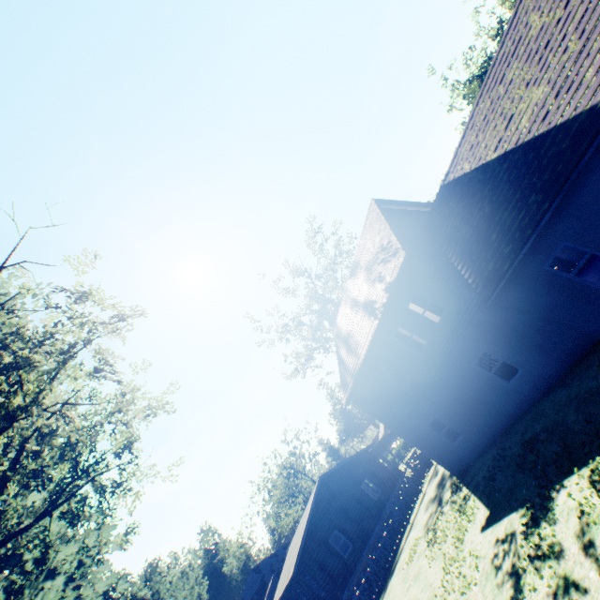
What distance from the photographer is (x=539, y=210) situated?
31.2 ft

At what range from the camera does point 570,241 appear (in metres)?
9.45

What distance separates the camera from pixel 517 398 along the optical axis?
12.5m

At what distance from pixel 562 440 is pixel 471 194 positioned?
31.8 feet

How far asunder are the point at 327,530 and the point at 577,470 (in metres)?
21.8

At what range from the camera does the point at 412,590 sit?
12844mm

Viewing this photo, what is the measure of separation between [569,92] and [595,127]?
1.77m

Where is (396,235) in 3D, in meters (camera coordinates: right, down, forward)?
(4.52, -3.02, 14.12)

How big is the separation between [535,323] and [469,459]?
27.8 feet

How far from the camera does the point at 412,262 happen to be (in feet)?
43.7

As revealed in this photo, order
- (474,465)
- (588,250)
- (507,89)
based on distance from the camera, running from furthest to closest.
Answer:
(474,465) > (507,89) > (588,250)

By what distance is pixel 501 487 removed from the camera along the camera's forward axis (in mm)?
10617

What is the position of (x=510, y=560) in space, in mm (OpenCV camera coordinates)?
(5473, 6765, 7801)

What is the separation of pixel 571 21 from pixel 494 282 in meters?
8.15

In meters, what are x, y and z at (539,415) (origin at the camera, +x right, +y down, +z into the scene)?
(8.76, 4.23, 10.97)

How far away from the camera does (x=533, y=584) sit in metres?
6.55

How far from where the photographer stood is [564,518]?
6812mm

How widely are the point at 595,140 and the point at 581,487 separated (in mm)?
8863

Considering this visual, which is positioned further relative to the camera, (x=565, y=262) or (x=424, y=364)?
(x=565, y=262)

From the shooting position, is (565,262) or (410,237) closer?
(410,237)

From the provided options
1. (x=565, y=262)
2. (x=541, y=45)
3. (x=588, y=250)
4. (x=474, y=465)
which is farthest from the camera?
(x=565, y=262)

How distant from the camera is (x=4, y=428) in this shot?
30.6ft
